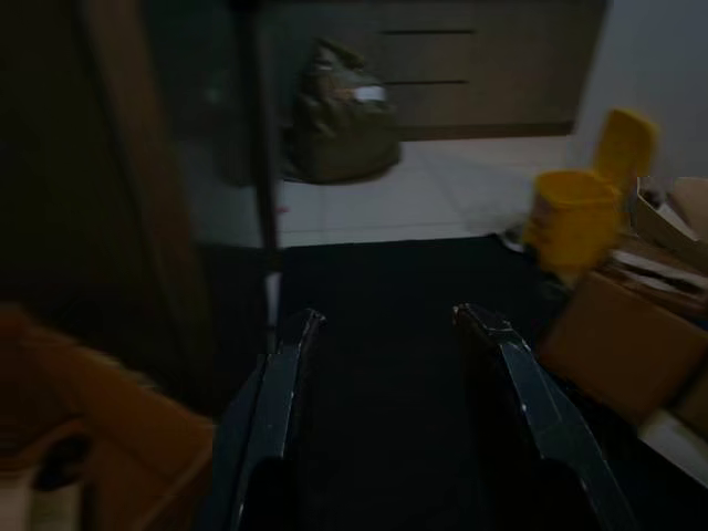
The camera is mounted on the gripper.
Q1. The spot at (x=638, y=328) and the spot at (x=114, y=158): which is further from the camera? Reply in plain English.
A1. It would be the spot at (x=638, y=328).

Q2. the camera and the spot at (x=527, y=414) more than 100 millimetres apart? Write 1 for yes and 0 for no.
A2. 0

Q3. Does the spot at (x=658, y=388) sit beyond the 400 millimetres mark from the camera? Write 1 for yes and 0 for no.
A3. 1

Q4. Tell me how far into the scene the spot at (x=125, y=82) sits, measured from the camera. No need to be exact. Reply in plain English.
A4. Somewhere near 457 millimetres.

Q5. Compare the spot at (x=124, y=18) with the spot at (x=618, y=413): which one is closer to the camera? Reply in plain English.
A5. The spot at (x=124, y=18).

